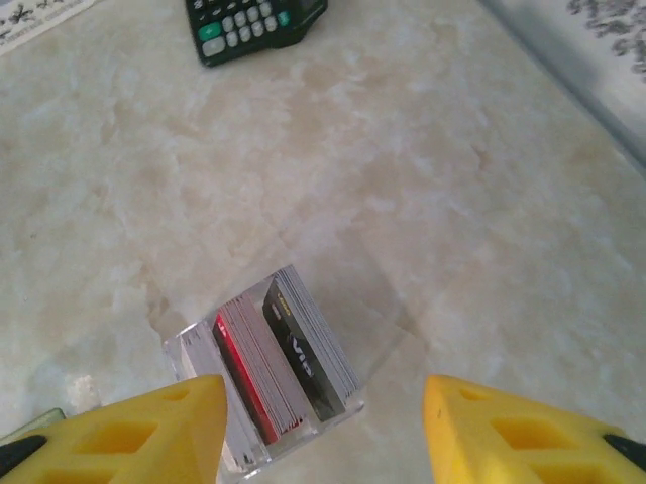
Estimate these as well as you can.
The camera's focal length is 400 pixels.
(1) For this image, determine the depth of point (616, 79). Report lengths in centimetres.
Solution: Maybe 36.4 centimetres.
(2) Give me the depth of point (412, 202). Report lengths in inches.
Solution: Estimated at 13.8 inches.
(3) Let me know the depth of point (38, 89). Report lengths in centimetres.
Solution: Roughly 41.0 centimetres from the viewpoint.
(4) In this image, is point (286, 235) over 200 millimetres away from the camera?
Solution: Yes
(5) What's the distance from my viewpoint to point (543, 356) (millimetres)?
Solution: Roughly 302 millimetres from the viewpoint.
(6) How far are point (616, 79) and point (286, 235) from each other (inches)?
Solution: Close to 13.3 inches.
